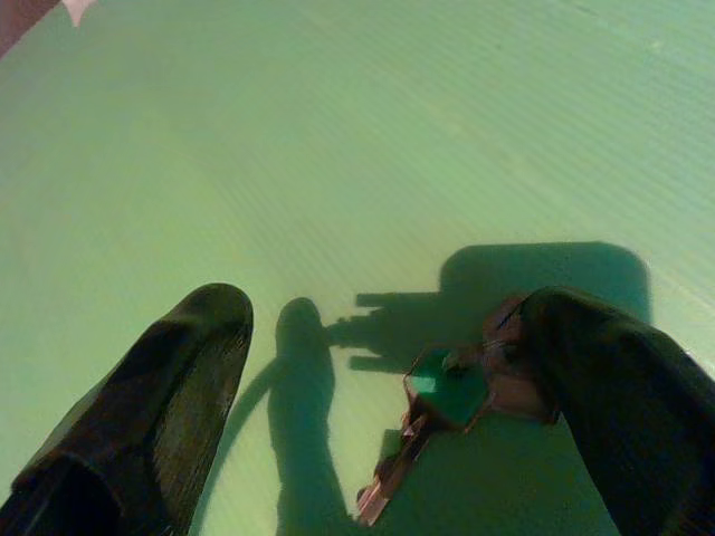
Q1. Tell me the distance from the viewpoint to the point at x=499, y=79.
A) 13.3 cm
B) 8.1 cm
A1. A

Q2. Estimate how far from the lens the point at x=104, y=286 is.
A) 8.2 cm
B) 25.7 cm
C) 17.6 cm
D) 12.0 cm
A2. C

Q3. Which one's further back, the point at x=437, y=241 or the point at x=622, y=363?
A) the point at x=437, y=241
B) the point at x=622, y=363
A3. A

Q4. camera to the point at x=16, y=255 distance pls
A) 20.9 cm
B) 167.2 cm
C) 41.8 cm
D) 83.6 cm
A4. A

Q5. is the point at x=544, y=352 closer than 22 cm to the camera
A) Yes
B) No
A5. A

Q6. Find the depth of the point at x=151, y=135.
A) 12.8 cm
B) 19.8 cm
A6. B

Q7. In the actual world, the point at x=499, y=79 is how far from the point at x=622, y=363?
A) 17.1 cm
B) 30.8 cm
C) 9.4 cm
A7. C

